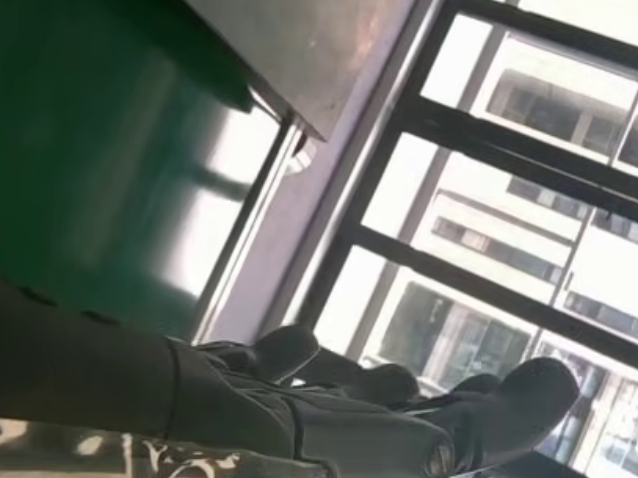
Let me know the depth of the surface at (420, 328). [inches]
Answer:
91.4 inches
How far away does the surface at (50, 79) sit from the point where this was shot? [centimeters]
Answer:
49.2 centimeters
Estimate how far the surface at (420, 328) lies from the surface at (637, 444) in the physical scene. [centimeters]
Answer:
77.9 centimeters
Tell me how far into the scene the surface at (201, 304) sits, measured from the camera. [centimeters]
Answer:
77.0 centimeters
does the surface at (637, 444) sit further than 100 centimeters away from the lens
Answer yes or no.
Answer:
yes
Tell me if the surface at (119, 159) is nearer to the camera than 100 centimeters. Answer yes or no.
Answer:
yes
